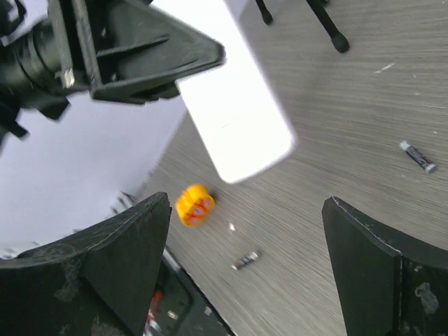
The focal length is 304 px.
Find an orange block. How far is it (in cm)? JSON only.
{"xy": [194, 204], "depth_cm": 47.1}
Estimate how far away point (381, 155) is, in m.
0.329
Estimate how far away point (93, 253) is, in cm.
7.8
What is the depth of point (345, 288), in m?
0.115
